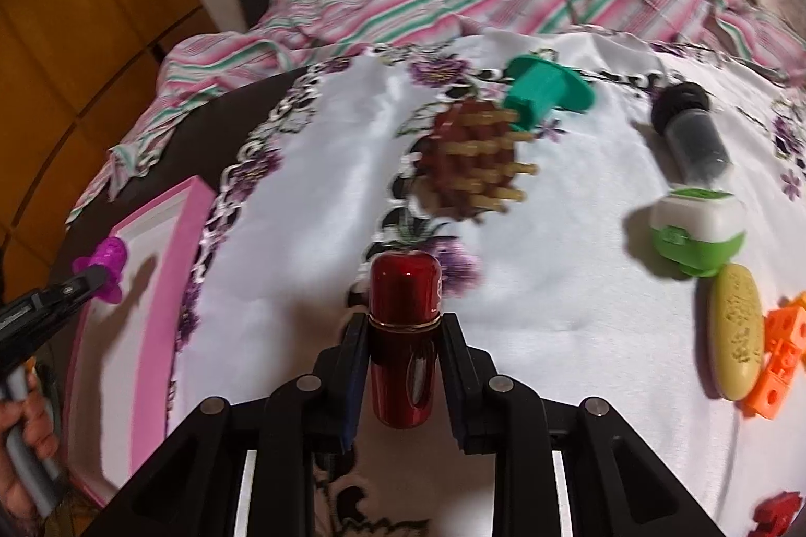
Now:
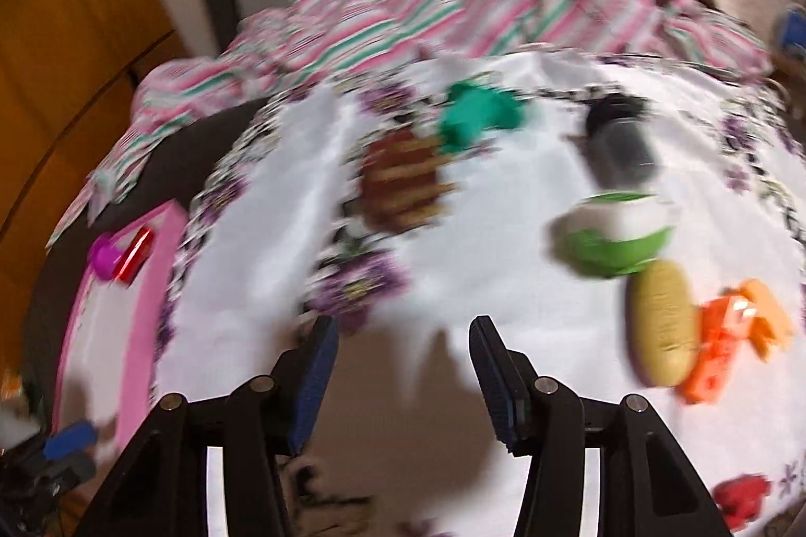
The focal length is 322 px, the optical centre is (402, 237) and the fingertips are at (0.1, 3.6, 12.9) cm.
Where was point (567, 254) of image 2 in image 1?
[644, 252]
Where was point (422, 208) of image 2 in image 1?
[494, 190]
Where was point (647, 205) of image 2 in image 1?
[731, 205]
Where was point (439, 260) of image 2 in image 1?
[510, 251]
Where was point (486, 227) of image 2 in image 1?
[560, 217]
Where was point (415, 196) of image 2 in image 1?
[489, 176]
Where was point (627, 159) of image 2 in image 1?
[699, 154]
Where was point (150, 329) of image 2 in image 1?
[170, 315]
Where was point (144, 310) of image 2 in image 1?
[165, 294]
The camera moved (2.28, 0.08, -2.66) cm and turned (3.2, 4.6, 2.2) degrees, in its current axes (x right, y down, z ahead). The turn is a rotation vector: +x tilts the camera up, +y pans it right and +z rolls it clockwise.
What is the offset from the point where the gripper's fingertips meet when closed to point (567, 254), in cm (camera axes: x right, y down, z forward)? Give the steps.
In image 1: (644, 252)
Lens distortion: too large to triangulate
Depth: about 18.1 cm
Right of the camera: about 10.3 cm
Down from the camera: about 1.0 cm
Offset = (right, down, depth) - fingertips = (10.3, 1.0, 18.1) - (0.1, 3.6, 12.9) = (10.2, -2.6, 5.2) cm
Would the fingertips close on that exact spot? no
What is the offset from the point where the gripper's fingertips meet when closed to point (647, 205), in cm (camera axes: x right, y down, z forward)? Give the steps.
In image 1: (731, 205)
Lens distortion: too large to triangulate
Depth: about 13.6 cm
Right of the camera: about 13.2 cm
Down from the camera: about -1.8 cm
Offset = (right, down, depth) - fingertips = (13.2, -1.8, 13.6) - (0.1, 3.6, 12.9) = (13.1, -5.4, 0.7) cm
Would the fingertips close on that exact spot? no
